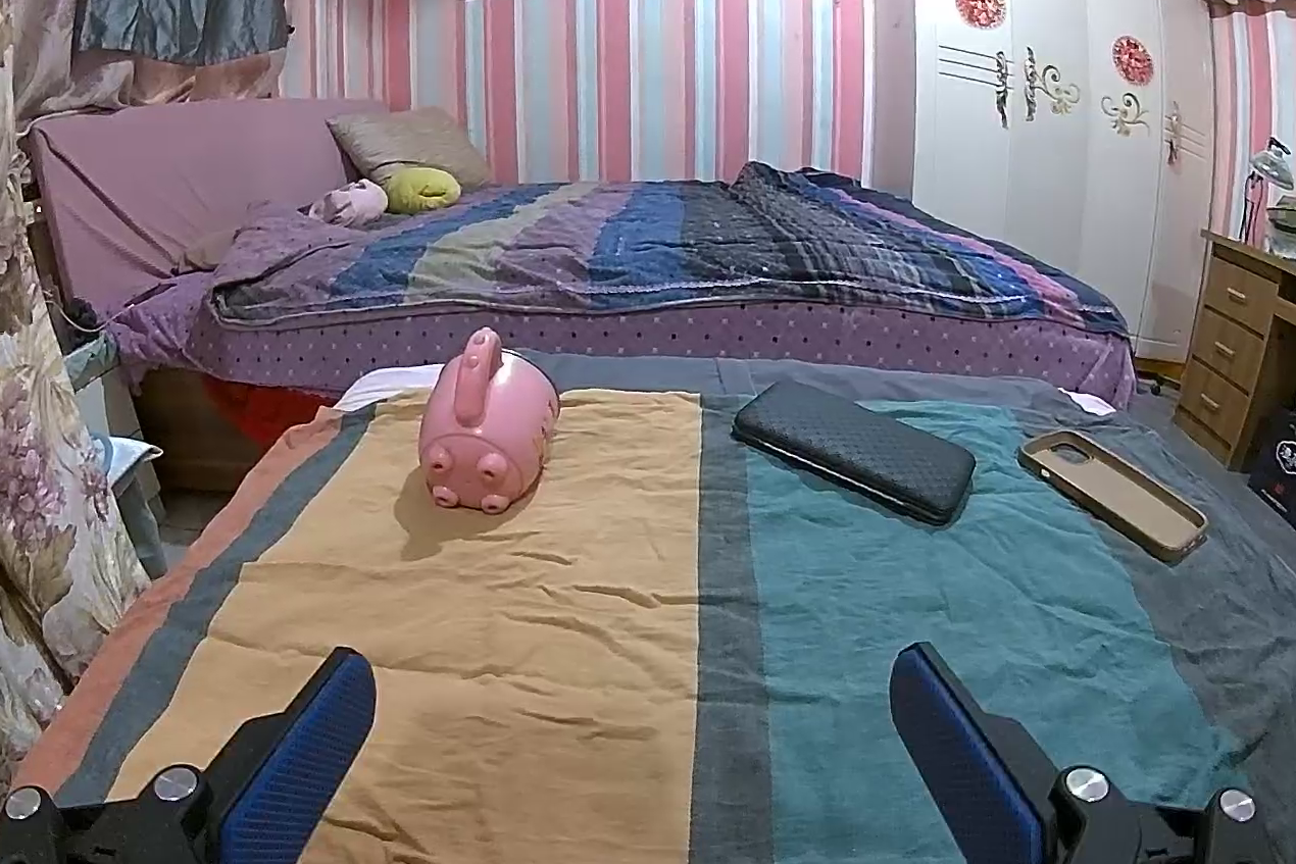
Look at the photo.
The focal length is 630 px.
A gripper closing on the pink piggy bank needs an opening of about 2.7 inches.
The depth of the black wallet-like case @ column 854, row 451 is 14.5 inches.
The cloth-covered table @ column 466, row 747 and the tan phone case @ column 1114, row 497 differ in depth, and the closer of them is the cloth-covered table.
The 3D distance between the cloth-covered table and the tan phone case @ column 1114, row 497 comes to 16.1 inches.
